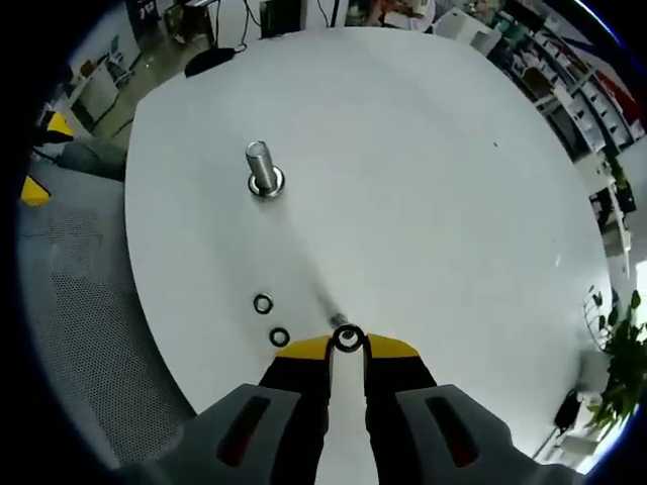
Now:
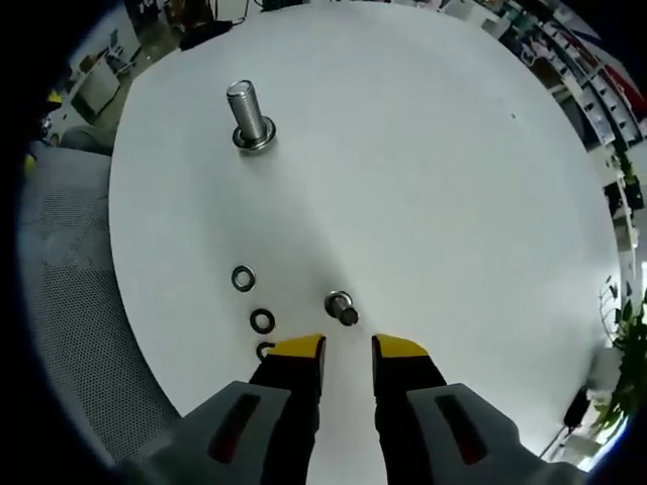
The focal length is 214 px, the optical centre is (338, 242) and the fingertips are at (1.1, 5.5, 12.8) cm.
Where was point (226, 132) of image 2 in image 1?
[240, 178]
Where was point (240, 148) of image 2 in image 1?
[254, 194]
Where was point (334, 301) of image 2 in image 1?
[337, 319]
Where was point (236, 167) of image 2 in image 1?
[251, 210]
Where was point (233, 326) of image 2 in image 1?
[254, 342]
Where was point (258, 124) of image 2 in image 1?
[271, 177]
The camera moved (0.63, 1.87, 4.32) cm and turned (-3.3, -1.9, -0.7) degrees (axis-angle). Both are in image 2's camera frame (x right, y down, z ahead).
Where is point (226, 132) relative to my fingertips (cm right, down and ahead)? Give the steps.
In image 1: (240, 178)
Lens distortion: too large to triangulate
Depth by eye: about 16.6 cm
Right of the camera: about -10.7 cm
Down from the camera: about -10.6 cm
Offset = (right, down, depth) - fingertips = (-10.7, -10.6, 16.6) - (1.1, 5.5, 12.8) = (-11.8, -16.1, 3.8) cm
Would the fingertips close on that exact spot? no
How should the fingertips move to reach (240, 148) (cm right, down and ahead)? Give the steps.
In image 1: (254, 194)
Lens distortion: too large to triangulate
Depth by eye: about 15.0 cm
Right of the camera: about -8.1 cm
Down from the camera: about -7.8 cm
Offset = (right, down, depth) - fingertips = (-8.1, -7.8, 15.0) - (1.1, 5.5, 12.8) = (-9.2, -13.3, 2.2) cm
Would the fingertips close on that exact spot? no
